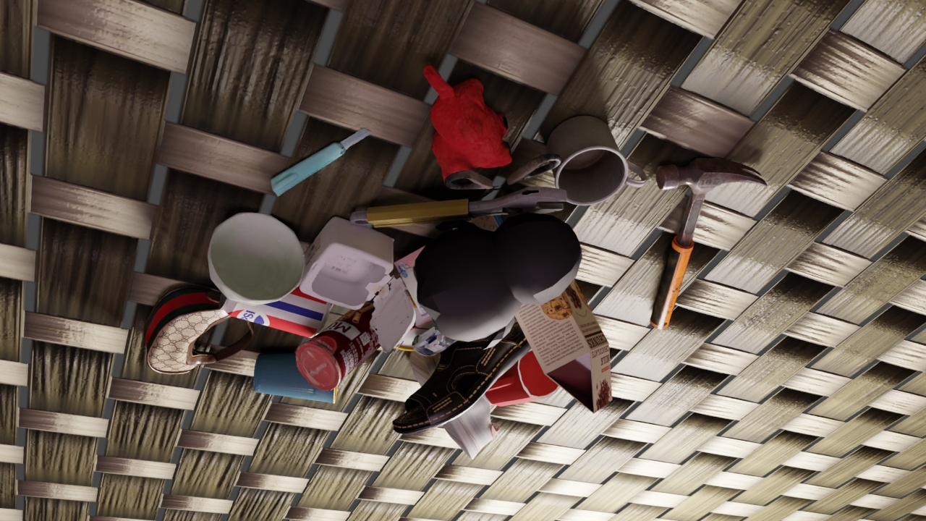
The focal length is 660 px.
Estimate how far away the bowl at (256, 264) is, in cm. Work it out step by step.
Edges: (207, 259), (305, 259)
Real size across the view ≈ 12.1 cm
Size in the image = 305 − 207 = 98 px
Distance = focal length × real size / size in the image = 660 × 12.1 / 98 = 81.5 cm
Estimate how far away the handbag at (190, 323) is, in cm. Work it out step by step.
Edges: (144, 334), (253, 334)
Real size across the view ≈ 15.3 cm
Size in the image = 253 − 144 = 109 px
Distance = focal length × real size / size in the image = 660 × 15.3 / 109 = 92.6 cm
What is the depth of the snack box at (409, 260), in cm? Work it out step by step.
Edges: (496, 218), (417, 325)
Real size across the view ≈ 17.5 cm
Size in the image = √((496 − 417)² + (325 − 218)²) = 133 px
Distance = focal length × real size / size in the image = 660 × 17.5 / 133 = 86.8 cm
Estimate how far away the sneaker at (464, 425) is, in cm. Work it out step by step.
Edges: (410, 352), (491, 441)
Real size across the view ≈ 19.5 cm
Size in the image = √((491 − 410)² + (441 − 352)²) = 120 px
Distance = focal length × real size / size in the image = 660 × 19.5 / 120 = 107.2 cm
